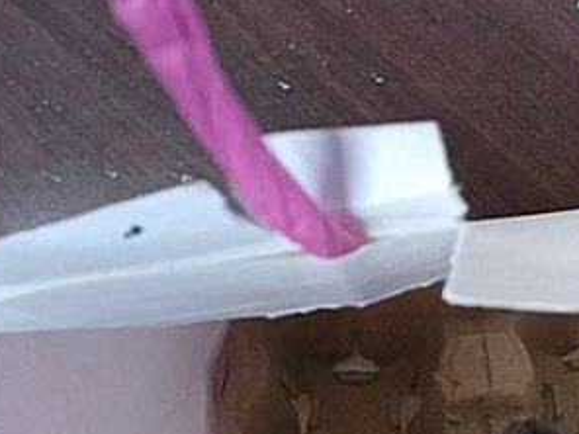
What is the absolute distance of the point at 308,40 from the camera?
330 millimetres

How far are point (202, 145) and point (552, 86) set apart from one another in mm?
180

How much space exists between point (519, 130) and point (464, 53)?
4.7 cm

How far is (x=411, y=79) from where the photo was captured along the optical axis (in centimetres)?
32.0

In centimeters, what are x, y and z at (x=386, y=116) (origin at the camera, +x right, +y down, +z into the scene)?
(4.8, -4.9, 32.2)

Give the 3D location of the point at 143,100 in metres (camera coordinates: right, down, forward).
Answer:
(-0.078, -0.062, 0.345)

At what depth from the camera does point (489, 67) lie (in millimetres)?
313

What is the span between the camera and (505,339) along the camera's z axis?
0.30 meters

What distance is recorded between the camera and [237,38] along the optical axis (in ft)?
1.10

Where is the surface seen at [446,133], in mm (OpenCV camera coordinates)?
(77, -39, 317)

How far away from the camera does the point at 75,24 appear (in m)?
0.35

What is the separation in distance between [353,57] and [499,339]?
0.15m

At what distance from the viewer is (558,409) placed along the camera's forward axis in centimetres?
29.3

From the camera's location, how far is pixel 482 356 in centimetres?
30.0

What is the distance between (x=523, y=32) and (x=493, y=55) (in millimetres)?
20

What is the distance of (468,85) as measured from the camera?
12.38 inches
